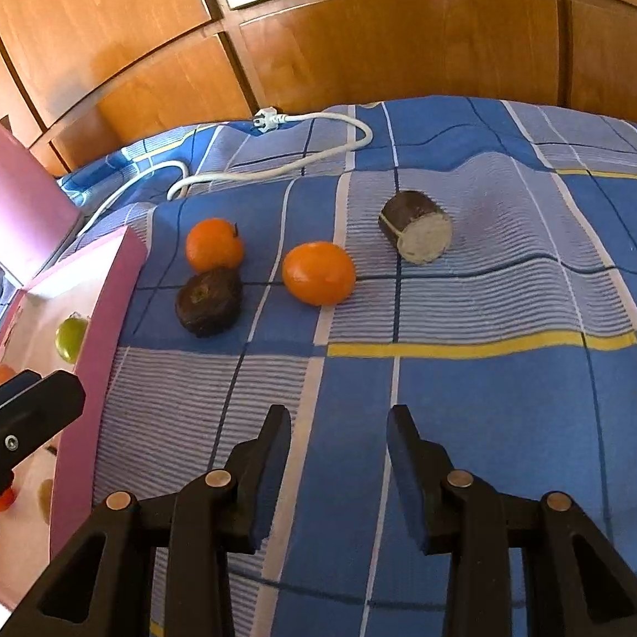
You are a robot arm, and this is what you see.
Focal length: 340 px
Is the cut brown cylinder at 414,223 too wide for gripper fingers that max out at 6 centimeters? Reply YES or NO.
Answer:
NO
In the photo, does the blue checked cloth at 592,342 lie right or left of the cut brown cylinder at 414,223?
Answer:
right
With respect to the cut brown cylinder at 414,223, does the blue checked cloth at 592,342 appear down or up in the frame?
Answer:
down
